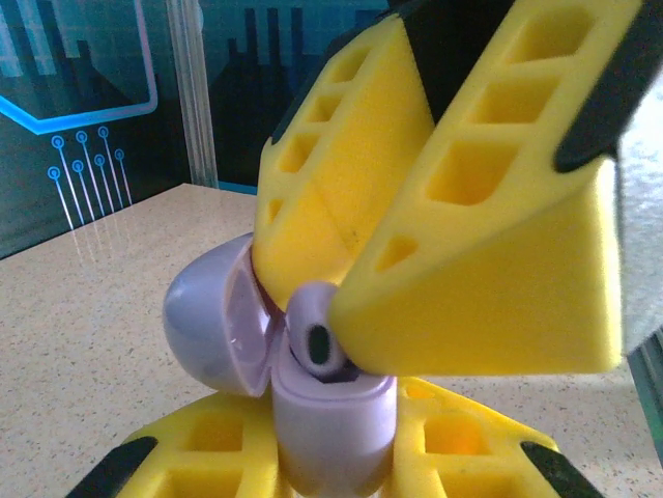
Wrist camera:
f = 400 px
(1) What's the depth of pixel (516, 183) in this frame (centimeters)? Leave out the unit.
Solution: 4.6
(2) Of pixel (303, 331) and pixel (58, 190), which lies nearer to the camera?
Solution: pixel (303, 331)
(3) Depth to pixel (224, 198), please. (Unit: centimeters) Leave out the unit.
Solution: 71.5
(4) Where along the depth axis is pixel (300, 480), counting from the camera (centimeters)? Leave out the unit.
Solution: 6.1
(5) Depth to pixel (564, 184), please. (Unit: centimeters) Leave out the unit.
Solution: 4.2
